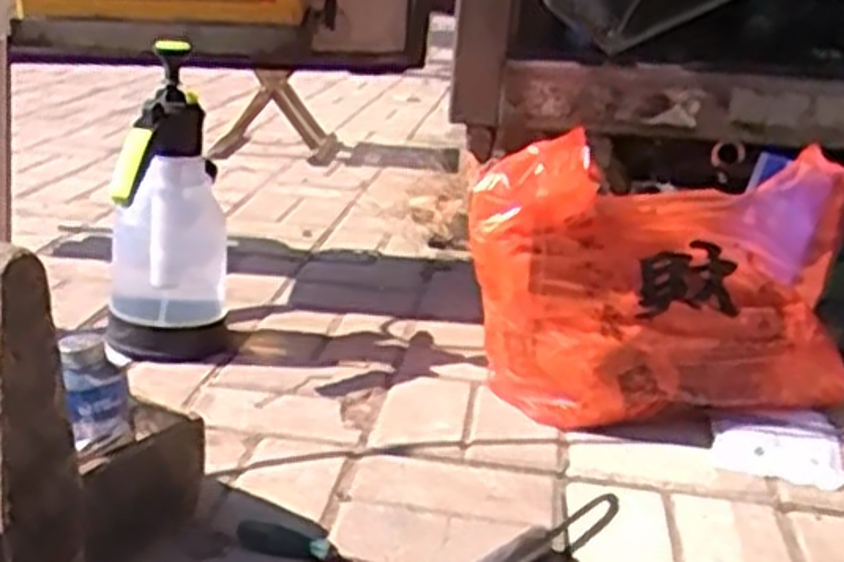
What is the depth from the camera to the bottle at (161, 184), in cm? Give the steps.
Edges: (165, 39), (168, 328)
True span across the view ≈ 33.6 cm
Span in the image = √((168 − 165)² + (328 − 39)²) = 289 px
Focal length ≈ 1020 px
Distance = focal length × true span ÷ span in the image = 1020 × 33.6 ÷ 289 = 118.6 cm
